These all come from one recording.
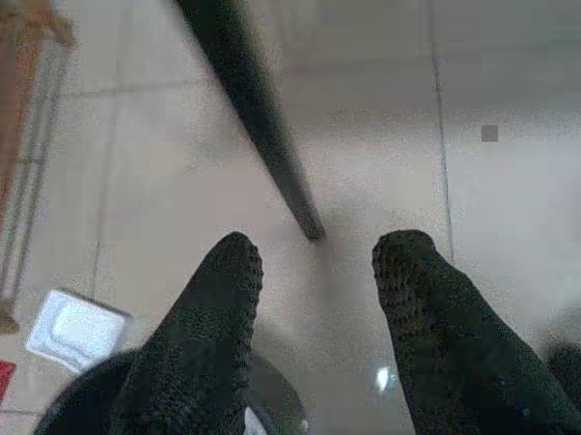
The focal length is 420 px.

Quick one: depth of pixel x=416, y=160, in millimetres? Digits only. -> 625
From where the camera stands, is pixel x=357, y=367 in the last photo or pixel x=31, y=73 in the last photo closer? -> pixel x=357, y=367 in the last photo
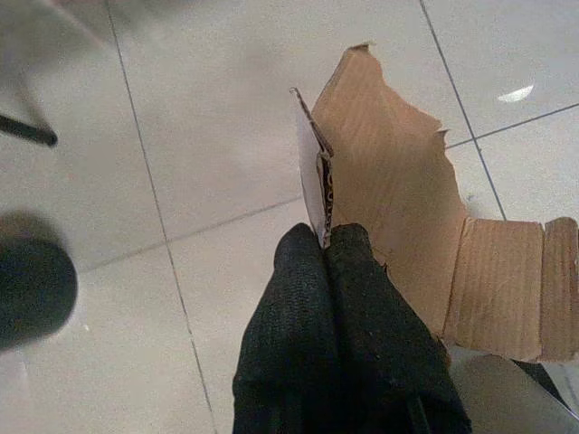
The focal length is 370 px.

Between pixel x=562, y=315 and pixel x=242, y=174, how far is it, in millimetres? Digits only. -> 527
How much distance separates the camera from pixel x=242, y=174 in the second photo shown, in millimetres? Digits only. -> 657
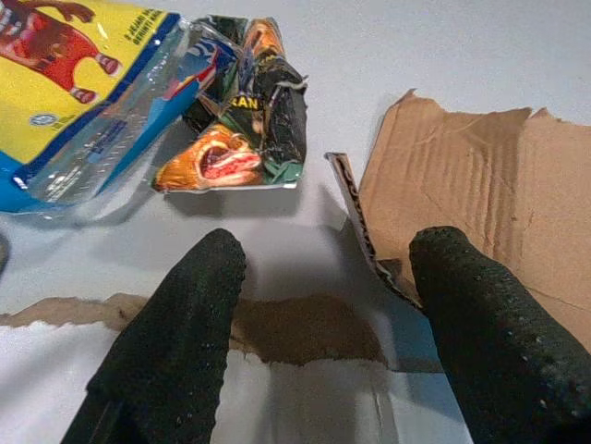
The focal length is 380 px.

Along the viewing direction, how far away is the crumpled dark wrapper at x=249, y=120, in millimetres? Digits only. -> 123
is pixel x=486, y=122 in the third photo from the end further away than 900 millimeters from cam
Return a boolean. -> False
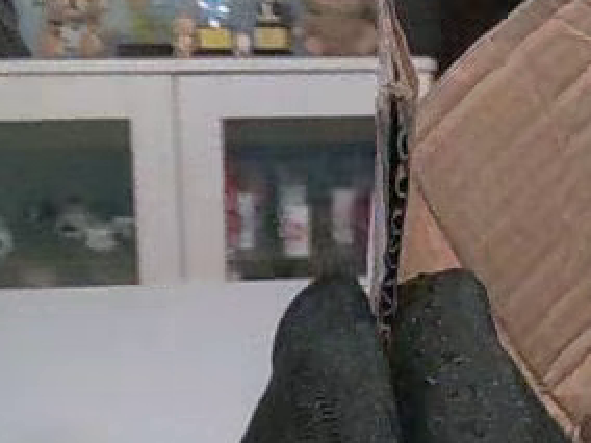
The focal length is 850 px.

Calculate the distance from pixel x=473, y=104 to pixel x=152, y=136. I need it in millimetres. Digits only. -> 964
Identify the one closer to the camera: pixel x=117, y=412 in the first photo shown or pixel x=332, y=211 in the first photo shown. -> pixel x=117, y=412 in the first photo shown
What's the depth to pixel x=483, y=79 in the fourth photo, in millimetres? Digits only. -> 154
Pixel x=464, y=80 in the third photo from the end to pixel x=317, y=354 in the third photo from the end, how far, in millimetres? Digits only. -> 638
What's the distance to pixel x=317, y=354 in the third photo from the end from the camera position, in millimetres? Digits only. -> 57
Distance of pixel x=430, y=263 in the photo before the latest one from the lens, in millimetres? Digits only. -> 89
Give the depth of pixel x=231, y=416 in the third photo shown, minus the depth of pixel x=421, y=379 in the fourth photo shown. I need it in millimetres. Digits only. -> 23
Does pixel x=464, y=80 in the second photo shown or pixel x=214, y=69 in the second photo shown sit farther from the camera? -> pixel x=214, y=69 in the second photo shown
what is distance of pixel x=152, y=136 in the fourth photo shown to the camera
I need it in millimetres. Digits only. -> 1089
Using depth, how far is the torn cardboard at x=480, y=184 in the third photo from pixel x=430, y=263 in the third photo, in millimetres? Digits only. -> 83
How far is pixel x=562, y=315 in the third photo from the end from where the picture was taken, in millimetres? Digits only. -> 209
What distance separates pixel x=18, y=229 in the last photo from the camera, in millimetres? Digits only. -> 1121
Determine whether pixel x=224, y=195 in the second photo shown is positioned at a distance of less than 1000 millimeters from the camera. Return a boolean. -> True
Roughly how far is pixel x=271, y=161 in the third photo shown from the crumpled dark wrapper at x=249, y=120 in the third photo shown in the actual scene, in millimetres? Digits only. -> 18
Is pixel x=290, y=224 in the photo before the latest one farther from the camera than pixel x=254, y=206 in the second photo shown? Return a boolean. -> False
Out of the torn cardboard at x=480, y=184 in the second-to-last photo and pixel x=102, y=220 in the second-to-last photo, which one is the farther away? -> torn cardboard at x=480, y=184 in the second-to-last photo
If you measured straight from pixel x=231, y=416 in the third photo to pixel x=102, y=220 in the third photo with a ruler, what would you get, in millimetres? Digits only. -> 79
